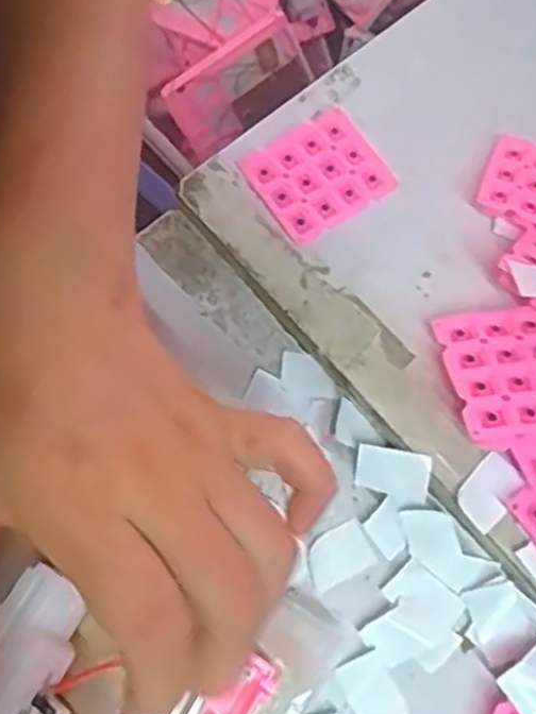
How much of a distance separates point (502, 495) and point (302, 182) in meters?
0.162

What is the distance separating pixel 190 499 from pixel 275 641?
102mm

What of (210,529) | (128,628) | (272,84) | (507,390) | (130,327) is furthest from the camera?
(272,84)

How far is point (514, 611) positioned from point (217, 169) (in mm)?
231

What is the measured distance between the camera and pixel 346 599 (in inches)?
13.17

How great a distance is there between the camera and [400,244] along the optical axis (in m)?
0.365

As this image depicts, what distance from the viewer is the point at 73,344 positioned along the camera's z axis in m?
0.238

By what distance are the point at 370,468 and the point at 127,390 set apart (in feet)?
0.470

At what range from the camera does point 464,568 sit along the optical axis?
34.1 cm

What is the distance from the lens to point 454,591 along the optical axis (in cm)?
33.8

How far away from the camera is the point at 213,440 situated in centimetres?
24.0

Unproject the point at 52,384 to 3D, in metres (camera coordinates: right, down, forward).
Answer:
(-0.066, 0.008, 0.228)

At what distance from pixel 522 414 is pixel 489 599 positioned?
80 mm

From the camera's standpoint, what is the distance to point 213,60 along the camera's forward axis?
712 millimetres

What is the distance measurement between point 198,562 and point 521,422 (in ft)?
0.526

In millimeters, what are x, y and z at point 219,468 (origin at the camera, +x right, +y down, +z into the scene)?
(-15, 34, 236)

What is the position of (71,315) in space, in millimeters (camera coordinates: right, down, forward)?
(-64, -14, 244)

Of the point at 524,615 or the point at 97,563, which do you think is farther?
the point at 524,615

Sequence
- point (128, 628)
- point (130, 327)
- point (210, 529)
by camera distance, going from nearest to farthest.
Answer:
1. point (128, 628)
2. point (210, 529)
3. point (130, 327)

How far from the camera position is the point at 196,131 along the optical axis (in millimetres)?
711

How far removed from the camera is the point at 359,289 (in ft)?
1.168

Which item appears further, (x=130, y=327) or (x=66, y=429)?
(x=130, y=327)

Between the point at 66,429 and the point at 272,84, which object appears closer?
the point at 66,429
